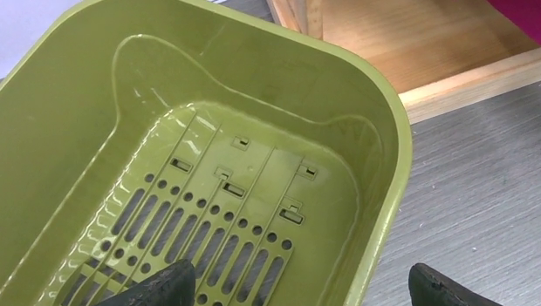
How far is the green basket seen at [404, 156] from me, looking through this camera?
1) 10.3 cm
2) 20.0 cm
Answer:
2
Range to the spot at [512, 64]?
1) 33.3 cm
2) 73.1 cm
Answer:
1
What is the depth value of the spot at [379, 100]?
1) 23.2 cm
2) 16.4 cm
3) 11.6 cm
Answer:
1
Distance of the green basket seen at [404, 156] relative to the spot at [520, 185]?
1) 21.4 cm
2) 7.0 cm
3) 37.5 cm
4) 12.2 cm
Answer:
1
